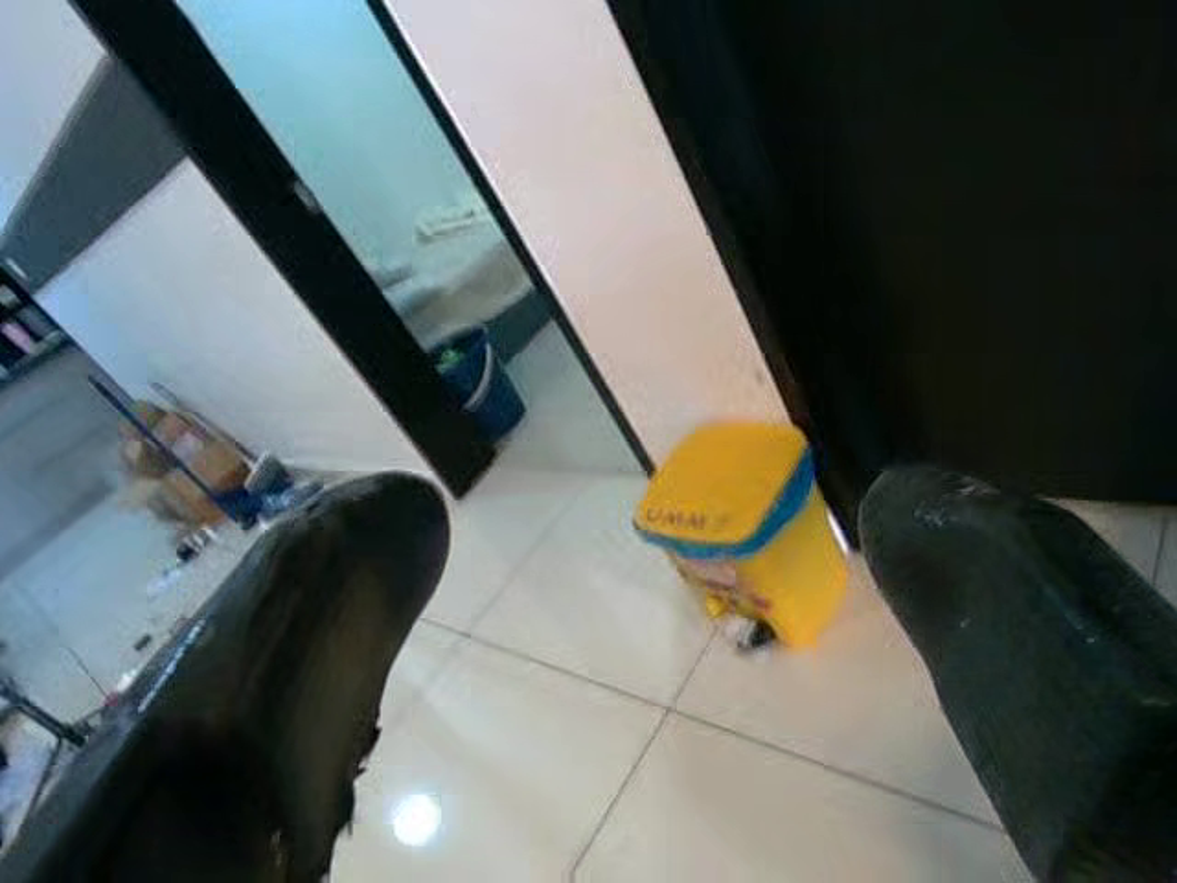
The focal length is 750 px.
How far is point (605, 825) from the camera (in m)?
0.913
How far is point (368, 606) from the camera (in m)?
0.079
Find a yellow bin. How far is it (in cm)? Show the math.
Pixel: (754, 556)
Edges: (701, 584), (814, 479)
Apparent span = √((814 − 701)² + (584 − 479)²) = 154 px
True span ≈ 19.6 cm
Depth = focal length × true span / apparent span = 750 × 19.6 / 154 = 95.5 cm
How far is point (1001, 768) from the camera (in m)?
0.075
